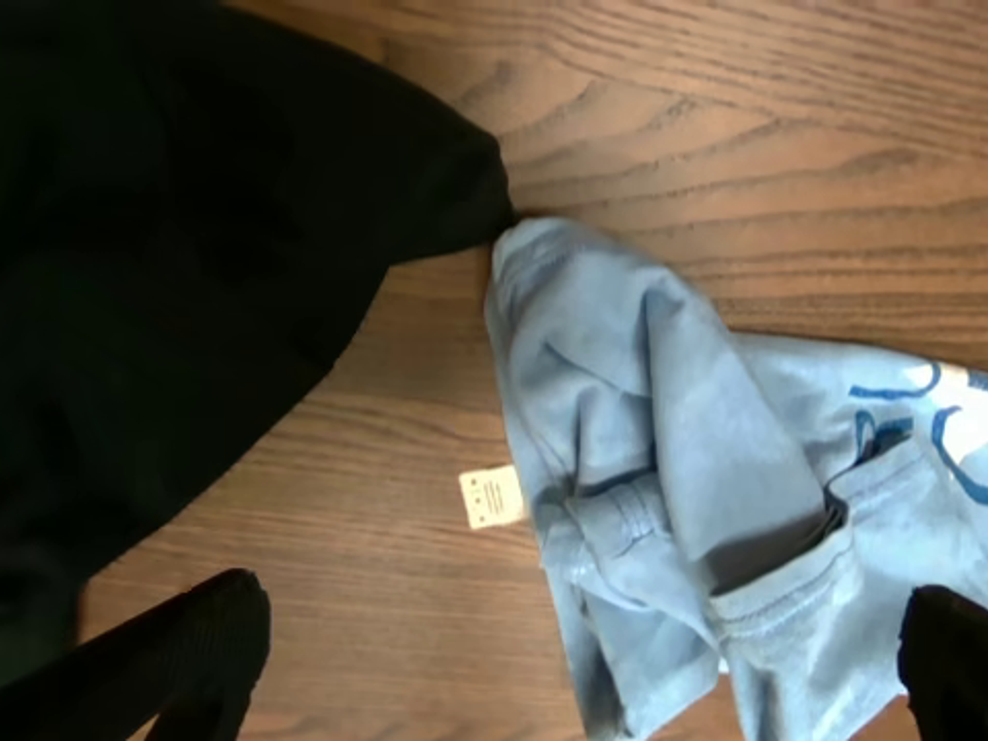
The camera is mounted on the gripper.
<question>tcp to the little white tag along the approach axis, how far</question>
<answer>The remaining forward travel before the fingers are even with the little white tag is 15.0 centimeters.</answer>
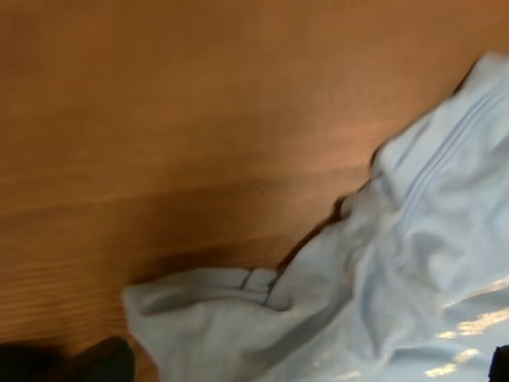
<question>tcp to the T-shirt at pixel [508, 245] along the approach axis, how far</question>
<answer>The remaining forward travel before the fingers are even with the T-shirt at pixel [508, 245] is 15.9 centimeters.</answer>
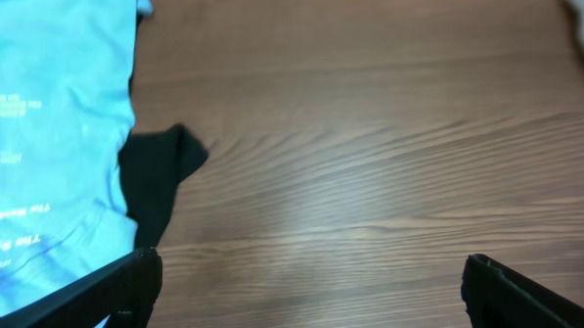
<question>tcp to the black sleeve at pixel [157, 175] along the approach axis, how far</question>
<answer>The remaining forward travel before the fingers are even with the black sleeve at pixel [157, 175] is 23.8 centimeters.</answer>
